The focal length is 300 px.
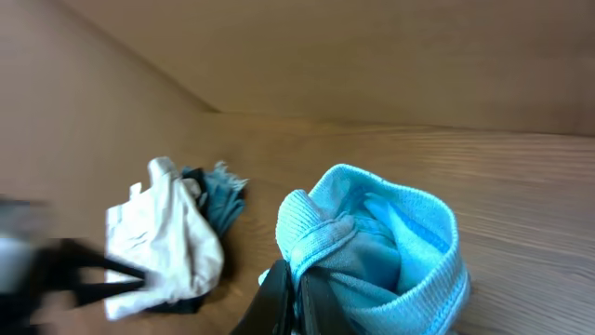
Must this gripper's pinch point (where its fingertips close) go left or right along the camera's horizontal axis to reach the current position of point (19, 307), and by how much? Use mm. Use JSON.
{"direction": "left", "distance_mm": 200}

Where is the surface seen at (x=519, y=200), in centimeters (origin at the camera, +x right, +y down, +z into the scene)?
(28.0, 4.3, 37.2)

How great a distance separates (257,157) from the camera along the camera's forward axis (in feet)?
2.34

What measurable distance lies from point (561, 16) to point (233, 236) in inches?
22.68

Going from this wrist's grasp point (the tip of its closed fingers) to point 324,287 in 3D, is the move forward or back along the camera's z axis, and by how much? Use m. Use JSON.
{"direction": "back", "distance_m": 0.022}

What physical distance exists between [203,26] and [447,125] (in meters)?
0.44

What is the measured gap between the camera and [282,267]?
8.5 centimetres

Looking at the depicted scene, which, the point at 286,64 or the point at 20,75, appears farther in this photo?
the point at 20,75

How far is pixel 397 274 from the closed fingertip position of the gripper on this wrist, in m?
0.05

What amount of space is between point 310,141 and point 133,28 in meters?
0.45

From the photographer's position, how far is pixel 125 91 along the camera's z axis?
2.715 feet

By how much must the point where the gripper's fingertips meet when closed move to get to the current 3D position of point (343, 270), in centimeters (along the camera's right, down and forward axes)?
(1.6, 0.0, 0.5)

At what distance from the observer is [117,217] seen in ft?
2.23

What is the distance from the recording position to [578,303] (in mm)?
299

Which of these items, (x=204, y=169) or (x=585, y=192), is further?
(x=204, y=169)

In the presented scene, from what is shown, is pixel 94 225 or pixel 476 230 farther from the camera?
pixel 94 225

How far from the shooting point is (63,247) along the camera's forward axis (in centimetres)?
25.9

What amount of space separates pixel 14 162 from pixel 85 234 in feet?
0.80

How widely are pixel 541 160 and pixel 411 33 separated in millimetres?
236

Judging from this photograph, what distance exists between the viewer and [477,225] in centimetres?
38.4

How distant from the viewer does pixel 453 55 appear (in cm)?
34.7

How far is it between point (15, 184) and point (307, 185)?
27.39 inches

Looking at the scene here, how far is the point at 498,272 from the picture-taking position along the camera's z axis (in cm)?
34.6

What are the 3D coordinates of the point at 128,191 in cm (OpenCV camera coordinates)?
(-48.6, 7.3, 87.9)

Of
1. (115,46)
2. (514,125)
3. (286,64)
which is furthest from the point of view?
(115,46)

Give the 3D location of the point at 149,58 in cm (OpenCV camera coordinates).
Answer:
(-37.1, -27.5, 76.3)

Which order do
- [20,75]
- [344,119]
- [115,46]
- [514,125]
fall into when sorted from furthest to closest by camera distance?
[115,46] → [20,75] → [344,119] → [514,125]
